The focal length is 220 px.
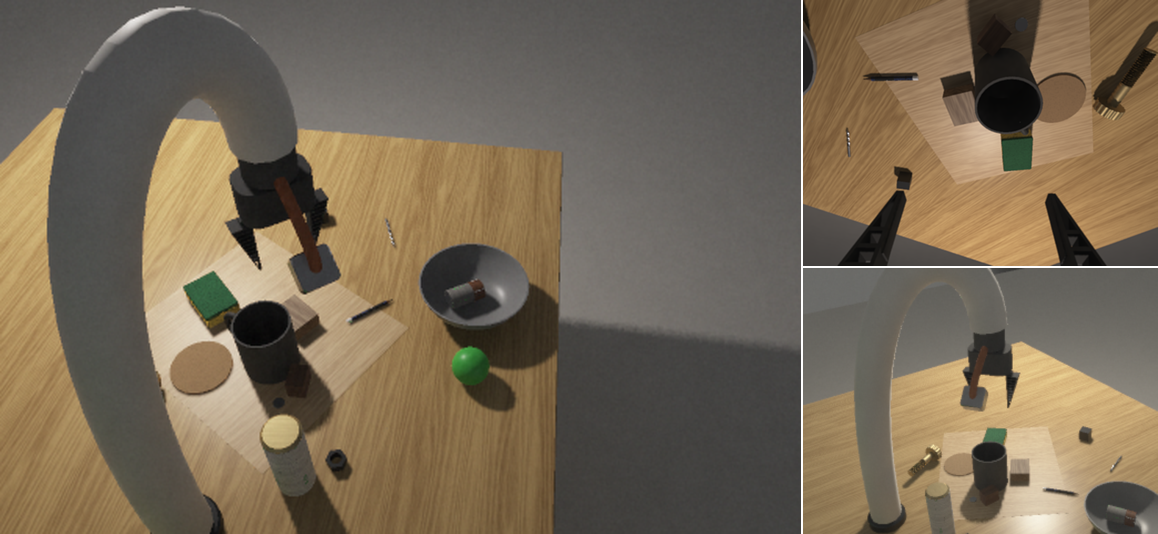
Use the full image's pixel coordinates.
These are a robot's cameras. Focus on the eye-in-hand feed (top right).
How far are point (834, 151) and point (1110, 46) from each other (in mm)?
548

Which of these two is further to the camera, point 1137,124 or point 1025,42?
point 1137,124

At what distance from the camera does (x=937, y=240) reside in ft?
2.441

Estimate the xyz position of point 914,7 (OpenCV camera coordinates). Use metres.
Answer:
(-0.089, -0.168, 0.297)

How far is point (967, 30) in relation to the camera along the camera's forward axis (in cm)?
31.6

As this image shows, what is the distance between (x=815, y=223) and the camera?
2.005 metres

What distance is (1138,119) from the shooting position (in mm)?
425

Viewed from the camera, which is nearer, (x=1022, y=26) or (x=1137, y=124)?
(x=1022, y=26)

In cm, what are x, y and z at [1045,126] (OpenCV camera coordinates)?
(12.7, -1.3, 43.3)

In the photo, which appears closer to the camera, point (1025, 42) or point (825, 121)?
point (1025, 42)

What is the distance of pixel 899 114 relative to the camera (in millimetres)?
410

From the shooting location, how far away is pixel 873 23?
0.308 meters

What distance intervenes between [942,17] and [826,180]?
0.478 metres

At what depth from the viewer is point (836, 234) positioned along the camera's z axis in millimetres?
2147

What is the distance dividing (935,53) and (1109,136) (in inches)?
14.82

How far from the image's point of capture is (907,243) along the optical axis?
2314 millimetres

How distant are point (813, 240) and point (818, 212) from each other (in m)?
0.584
